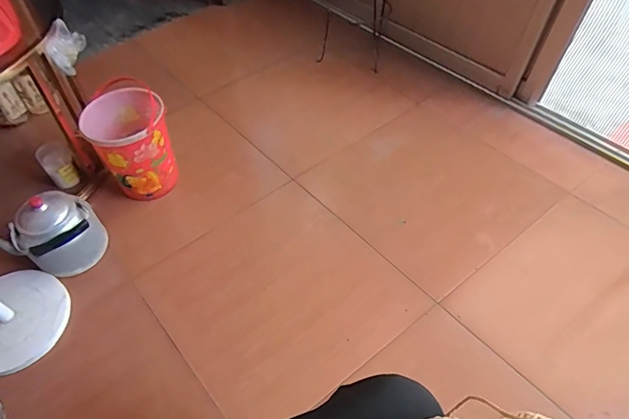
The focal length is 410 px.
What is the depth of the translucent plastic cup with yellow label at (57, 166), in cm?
135.4
